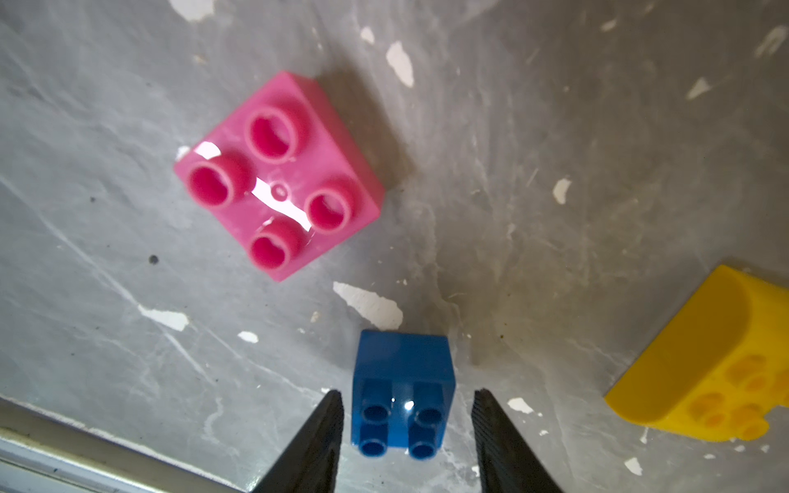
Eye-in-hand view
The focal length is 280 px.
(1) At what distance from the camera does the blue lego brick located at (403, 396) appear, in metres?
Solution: I'd say 0.089 metres.
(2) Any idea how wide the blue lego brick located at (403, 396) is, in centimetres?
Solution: About 3.2 centimetres, judging by the image.
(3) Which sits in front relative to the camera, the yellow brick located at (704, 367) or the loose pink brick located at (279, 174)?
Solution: The loose pink brick is closest.
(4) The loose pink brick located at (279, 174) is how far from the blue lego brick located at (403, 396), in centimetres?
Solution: Straight line: 7.1 centimetres.
